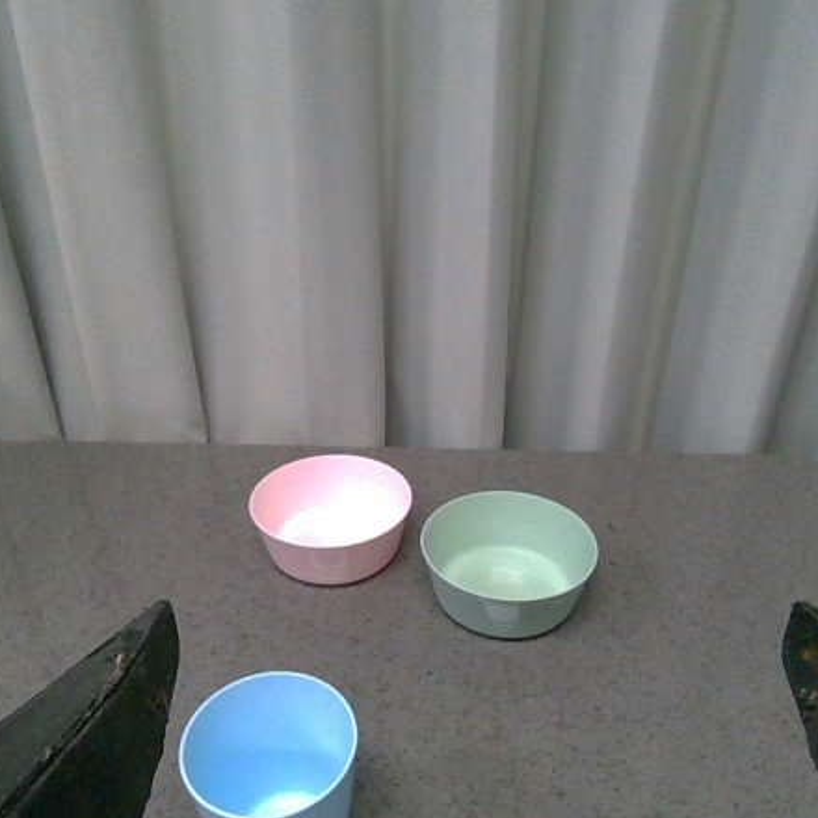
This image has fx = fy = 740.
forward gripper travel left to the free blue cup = 172 mm.
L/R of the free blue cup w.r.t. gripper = Left.
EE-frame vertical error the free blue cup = Down 242 mm.
